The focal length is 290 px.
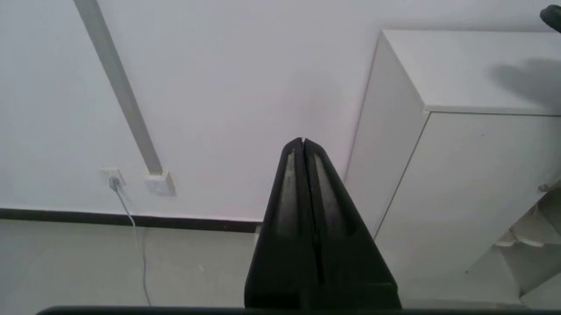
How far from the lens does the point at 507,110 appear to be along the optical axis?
351mm

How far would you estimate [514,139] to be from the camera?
0.380m

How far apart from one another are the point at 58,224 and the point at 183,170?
2.137ft

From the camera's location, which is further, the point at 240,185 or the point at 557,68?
the point at 240,185

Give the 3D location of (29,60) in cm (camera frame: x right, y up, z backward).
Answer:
(-55.6, 22.6, -62.9)

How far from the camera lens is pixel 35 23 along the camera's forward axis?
0.570 meters

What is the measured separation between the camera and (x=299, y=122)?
713 millimetres

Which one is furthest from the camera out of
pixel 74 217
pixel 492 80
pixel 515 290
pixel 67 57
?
pixel 74 217

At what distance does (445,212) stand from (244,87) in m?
0.481

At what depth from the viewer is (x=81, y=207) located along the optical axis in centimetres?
103.6

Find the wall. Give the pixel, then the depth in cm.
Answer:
(227, 105), 68.8 cm

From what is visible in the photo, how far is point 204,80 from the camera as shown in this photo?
2.115 feet

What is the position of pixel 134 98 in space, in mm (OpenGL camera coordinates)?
(-349, 154, -685)

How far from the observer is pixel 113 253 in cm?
101.8

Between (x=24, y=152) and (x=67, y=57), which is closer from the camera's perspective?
(x=67, y=57)

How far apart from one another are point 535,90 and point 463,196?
183 mm

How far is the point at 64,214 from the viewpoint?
41.93 inches

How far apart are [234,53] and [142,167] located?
48.1 centimetres
